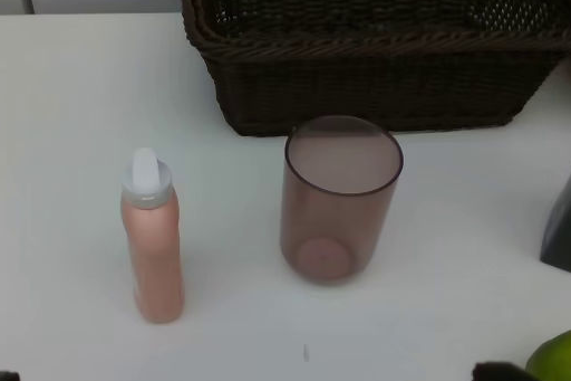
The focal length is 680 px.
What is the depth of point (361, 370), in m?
0.418
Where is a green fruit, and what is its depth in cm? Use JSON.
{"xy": [551, 364], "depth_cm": 36.6}
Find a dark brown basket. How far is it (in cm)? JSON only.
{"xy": [397, 39], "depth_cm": 46.7}
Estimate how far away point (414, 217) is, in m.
0.499
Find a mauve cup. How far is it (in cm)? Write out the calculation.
Pixel: (344, 162)
Opposite edges: (303, 275), (357, 118)
Size in the image = sqrt((357 - 303)^2 + (275 - 118)^2) = 166 px
Physical size: about 10.7 cm
Depth = focal length * physical size / size in the image = 680 * 10.7 / 166 = 43.8 cm
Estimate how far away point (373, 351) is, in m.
0.427
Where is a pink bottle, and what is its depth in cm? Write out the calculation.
Pixel: (149, 202)
Opposite edges: (127, 237), (179, 234)
Size in the image = sqrt((179 - 127)^2 + (237 - 234)^2) = 52 px
Physical size: about 2.9 cm
Depth = focal length * physical size / size in the image = 680 * 2.9 / 52 = 37.9 cm
